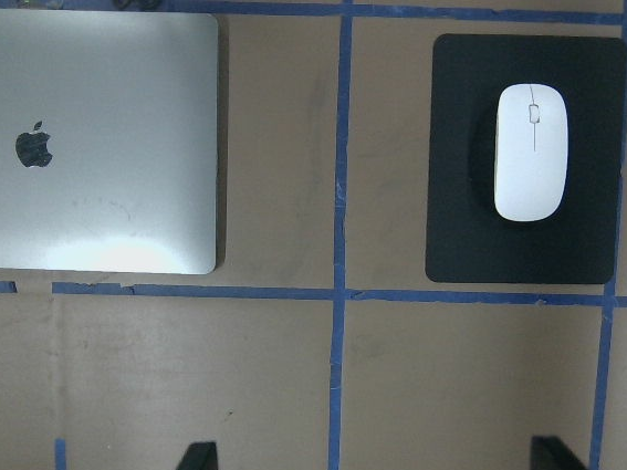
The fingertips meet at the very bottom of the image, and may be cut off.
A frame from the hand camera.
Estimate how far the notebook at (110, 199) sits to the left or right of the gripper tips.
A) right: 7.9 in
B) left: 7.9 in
B
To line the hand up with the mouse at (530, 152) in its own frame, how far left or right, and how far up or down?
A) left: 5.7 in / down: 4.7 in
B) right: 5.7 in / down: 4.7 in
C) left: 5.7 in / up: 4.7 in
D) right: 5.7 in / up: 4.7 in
D
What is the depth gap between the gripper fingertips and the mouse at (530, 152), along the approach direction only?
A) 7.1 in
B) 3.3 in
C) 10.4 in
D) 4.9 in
C
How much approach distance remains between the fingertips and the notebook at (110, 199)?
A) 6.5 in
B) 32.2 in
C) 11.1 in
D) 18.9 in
C
